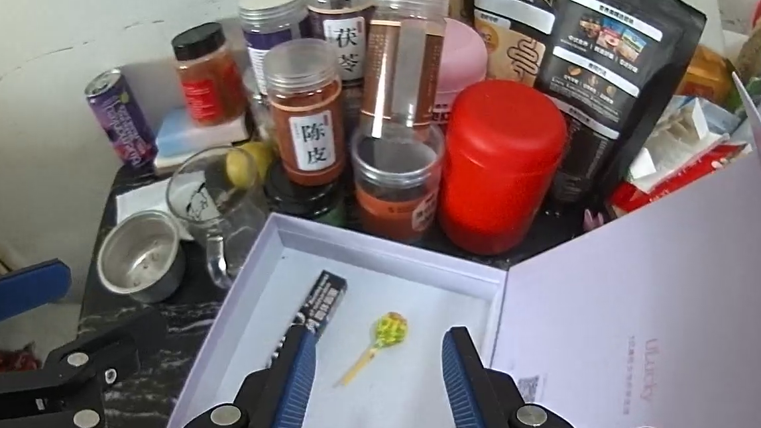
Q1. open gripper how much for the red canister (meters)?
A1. 0.092 metres

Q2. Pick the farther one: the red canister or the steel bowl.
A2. The steel bowl

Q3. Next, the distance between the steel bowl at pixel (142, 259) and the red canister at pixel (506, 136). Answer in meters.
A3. 0.397 metres

